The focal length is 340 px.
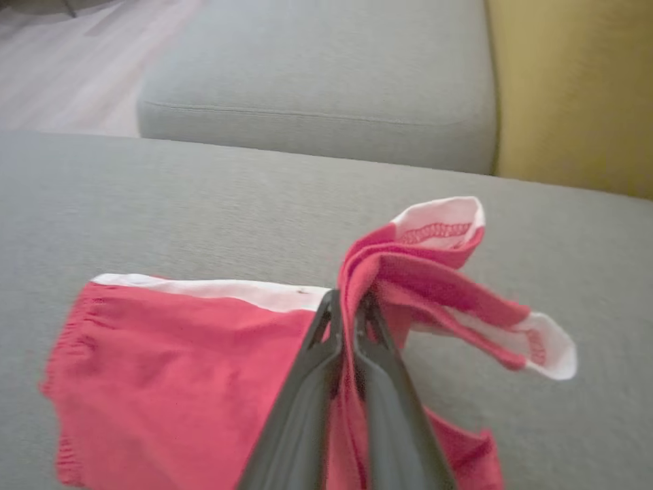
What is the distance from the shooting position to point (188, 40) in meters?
0.543

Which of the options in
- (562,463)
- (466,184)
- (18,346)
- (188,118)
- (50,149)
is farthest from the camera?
(188,118)

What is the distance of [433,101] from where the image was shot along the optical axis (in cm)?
46.3

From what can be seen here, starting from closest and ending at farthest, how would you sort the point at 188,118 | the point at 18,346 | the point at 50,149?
the point at 18,346
the point at 50,149
the point at 188,118

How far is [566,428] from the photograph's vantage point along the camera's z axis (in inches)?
7.23

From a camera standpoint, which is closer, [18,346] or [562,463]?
[562,463]

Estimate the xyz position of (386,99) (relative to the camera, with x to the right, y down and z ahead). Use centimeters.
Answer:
(8.1, -19.4, 46.3)

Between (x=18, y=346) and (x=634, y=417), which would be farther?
(x=18, y=346)

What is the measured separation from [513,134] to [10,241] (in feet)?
1.724

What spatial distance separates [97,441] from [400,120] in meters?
0.451

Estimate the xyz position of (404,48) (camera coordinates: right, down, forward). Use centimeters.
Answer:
(11.8, -29.5, 52.1)

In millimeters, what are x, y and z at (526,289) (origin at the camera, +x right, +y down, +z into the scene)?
(149, 33, 239)

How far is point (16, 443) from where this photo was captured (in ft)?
0.664

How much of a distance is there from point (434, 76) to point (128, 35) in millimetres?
1492

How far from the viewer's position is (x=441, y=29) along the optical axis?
56.6 cm

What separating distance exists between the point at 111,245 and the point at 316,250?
0.173 metres

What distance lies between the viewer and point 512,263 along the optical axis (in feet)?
0.836

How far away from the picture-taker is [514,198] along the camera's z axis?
0.987ft

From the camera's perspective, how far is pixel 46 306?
10.15 inches

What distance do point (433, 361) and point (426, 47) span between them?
0.503m

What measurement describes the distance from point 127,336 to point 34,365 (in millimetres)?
66

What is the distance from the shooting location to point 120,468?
184 millimetres

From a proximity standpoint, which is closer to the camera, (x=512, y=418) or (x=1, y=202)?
(x=512, y=418)
